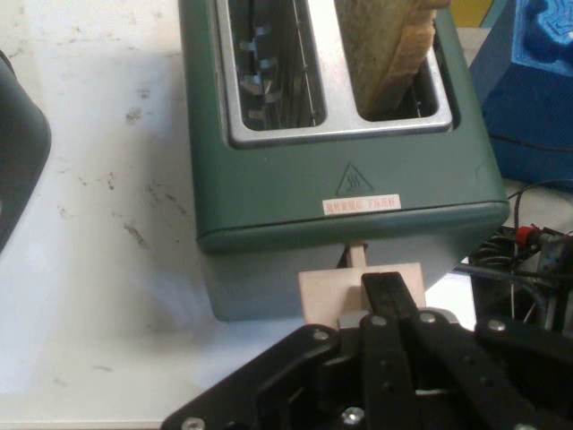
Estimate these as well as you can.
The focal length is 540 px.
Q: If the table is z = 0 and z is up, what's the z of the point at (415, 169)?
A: 161 millimetres
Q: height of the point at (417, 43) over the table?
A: 169 millimetres
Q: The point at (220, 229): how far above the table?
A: 159 millimetres
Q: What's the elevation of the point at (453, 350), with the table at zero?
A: 230 millimetres
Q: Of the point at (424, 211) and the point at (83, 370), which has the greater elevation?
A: the point at (424, 211)
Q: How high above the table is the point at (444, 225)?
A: 154 millimetres
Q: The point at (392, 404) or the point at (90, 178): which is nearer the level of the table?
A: the point at (90, 178)
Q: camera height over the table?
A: 350 millimetres
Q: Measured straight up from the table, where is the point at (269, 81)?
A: 63 millimetres
